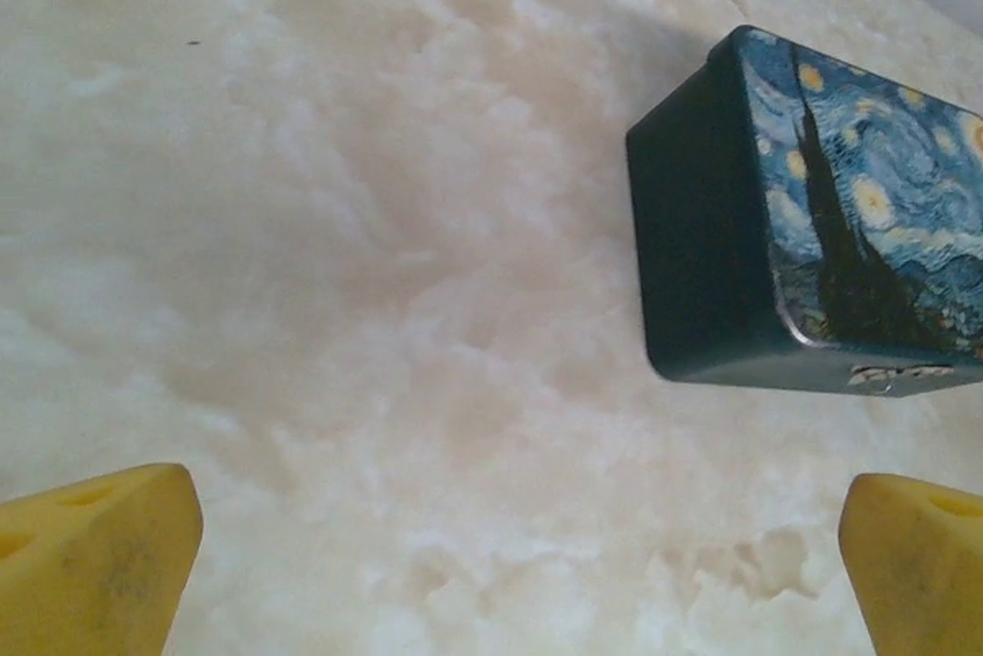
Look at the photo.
Prompt: Along the gripper's pointing direction, would the glossy painted tin @ 855,230 lie beyond a 10 cm advance? Return JSON.
Response: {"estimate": true}

Prompt: I'm aiming for the glossy painted tin @ 855,230: left or right from here? Return JSON.
Response: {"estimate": "right"}

